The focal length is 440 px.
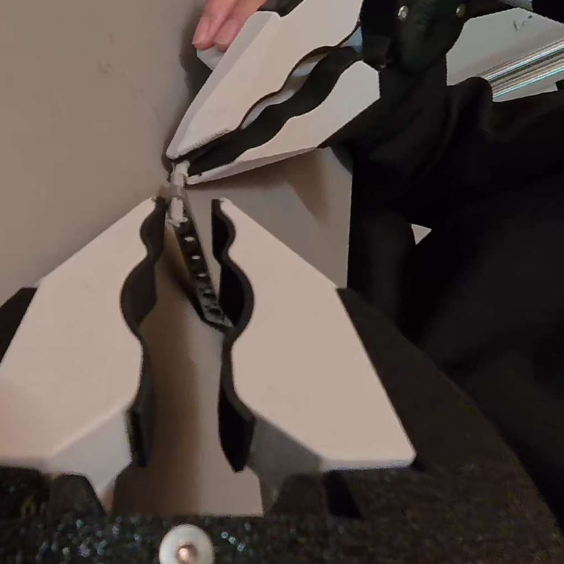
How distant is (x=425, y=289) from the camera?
36.7cm

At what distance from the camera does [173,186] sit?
15.0 centimetres

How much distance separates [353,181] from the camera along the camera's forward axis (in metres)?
0.41

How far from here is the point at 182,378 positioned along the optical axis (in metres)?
0.16

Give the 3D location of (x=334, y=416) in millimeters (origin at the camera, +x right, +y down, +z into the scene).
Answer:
(7, 21, 75)

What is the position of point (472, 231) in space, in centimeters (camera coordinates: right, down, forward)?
(13.9, -4.1, 37.6)

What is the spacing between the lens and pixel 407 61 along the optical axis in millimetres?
210

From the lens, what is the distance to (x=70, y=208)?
12.9 centimetres

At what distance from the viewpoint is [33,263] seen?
0.11 meters

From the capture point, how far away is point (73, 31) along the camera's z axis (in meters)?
0.14

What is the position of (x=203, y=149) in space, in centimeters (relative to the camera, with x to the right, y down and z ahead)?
(-3.3, -5.4, 17.4)

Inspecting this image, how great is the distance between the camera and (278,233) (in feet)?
0.81
